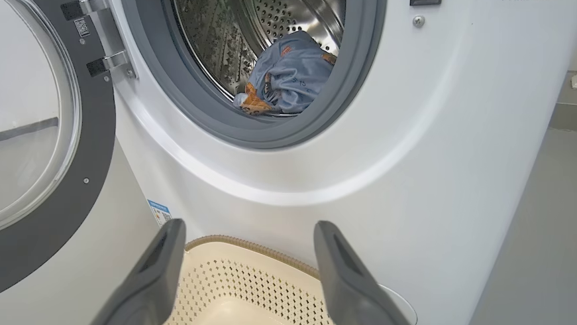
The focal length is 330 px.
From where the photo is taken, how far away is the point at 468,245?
1.057ft

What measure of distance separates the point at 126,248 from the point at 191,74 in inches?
17.29

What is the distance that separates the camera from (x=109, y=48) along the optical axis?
41.6cm

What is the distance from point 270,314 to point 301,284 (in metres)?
0.111

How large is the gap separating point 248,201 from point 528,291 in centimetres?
43.1

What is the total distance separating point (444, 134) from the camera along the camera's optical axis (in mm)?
279

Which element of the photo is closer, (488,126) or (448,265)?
(488,126)

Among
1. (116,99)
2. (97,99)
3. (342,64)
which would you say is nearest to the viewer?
(342,64)

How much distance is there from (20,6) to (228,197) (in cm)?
35.0

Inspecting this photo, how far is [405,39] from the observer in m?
0.272

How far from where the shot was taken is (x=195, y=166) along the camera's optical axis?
0.483m

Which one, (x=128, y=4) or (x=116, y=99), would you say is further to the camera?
(x=116, y=99)

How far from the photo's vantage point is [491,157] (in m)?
0.271

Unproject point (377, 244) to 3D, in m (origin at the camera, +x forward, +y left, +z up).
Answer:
(0.376, -0.098, -0.092)

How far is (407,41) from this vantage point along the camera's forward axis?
0.893ft

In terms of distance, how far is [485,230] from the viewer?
30.6cm

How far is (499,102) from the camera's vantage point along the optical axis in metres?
0.249

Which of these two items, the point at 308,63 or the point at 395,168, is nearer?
the point at 395,168

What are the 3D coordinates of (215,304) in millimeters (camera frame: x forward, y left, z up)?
(535, 125, -246)

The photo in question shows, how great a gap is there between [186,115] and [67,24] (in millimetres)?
186

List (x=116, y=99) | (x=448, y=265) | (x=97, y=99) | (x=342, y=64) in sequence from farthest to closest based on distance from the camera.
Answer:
(x=116, y=99) > (x=97, y=99) > (x=448, y=265) > (x=342, y=64)

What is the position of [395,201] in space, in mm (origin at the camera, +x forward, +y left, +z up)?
(334, -104, -39)

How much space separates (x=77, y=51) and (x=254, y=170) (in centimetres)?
28.0
